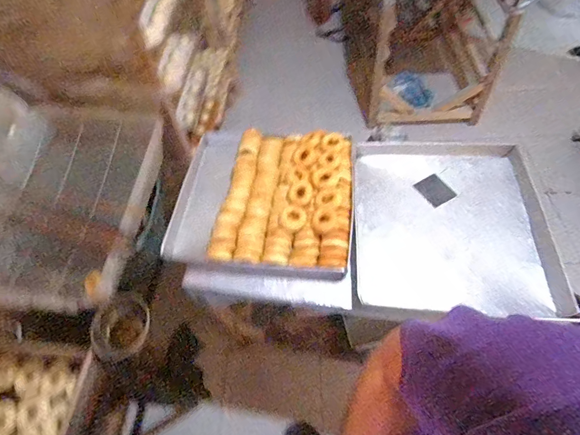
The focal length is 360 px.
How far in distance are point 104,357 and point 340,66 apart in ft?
7.372

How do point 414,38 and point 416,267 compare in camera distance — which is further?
point 414,38

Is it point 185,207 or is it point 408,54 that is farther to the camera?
point 408,54

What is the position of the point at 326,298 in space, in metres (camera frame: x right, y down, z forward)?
(0.092, 0.204, 0.934)

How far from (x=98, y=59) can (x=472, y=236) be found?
1.290m

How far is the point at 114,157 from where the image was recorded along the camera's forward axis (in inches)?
45.13

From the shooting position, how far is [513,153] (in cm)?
109.6

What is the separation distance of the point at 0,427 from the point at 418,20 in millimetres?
2641

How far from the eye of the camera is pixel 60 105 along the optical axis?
3.997 feet

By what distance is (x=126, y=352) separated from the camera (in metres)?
1.183

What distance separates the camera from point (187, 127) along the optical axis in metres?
1.498

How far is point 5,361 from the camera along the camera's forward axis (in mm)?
850

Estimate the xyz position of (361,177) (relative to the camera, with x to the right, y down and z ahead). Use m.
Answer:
(0.215, -0.123, 1.099)

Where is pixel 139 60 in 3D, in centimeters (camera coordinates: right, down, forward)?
(-51.4, -53.6, 117.7)

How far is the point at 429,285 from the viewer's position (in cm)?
95.9

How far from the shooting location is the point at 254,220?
3.305ft

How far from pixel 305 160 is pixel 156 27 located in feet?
2.401

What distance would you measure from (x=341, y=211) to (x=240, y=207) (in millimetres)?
288

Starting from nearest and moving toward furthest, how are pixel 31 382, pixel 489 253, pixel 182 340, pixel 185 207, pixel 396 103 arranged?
pixel 31 382
pixel 489 253
pixel 185 207
pixel 182 340
pixel 396 103

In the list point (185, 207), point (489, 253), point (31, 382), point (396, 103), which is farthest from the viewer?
point (396, 103)

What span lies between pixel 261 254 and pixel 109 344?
620mm

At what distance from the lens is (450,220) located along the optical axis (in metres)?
1.039

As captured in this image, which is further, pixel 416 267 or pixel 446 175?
pixel 446 175
